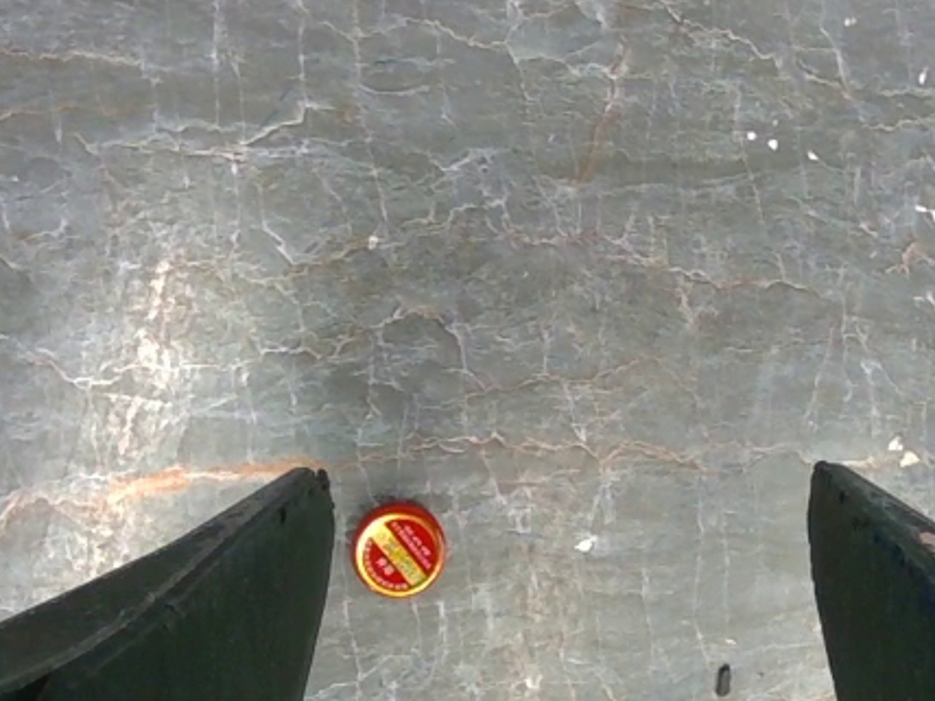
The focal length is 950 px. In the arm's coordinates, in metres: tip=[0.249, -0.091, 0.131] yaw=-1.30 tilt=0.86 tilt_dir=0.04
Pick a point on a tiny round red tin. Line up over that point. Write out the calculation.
Tiny round red tin: pixel (398, 549)
Spot straight below the gripper: (457, 414)
Offset right in the image: about -0.017 m
Offset up in the image: about -0.036 m
Image right, in the arm's axes = (cos(yaw), sin(yaw)) = (cos(-1.30), sin(-1.30)) = (0.267, -0.964)
Image up, in the arm's axes = (-sin(yaw), cos(yaw)) = (0.964, 0.267)
Move = offset right * image right + offset up * image up = -0.017 * (0.267, -0.964) + (-0.036) * (0.964, 0.267) = (-0.039, 0.007) m
Goal = tip + move = (0.249, -0.091) + (-0.039, 0.007) = (0.210, -0.084) m
Length of the move = sqrt((-0.039)^2 + 0.007^2) = 0.040 m
Lined up to begin with (within 0.02 m)? 0.040 >= 0.02, so no
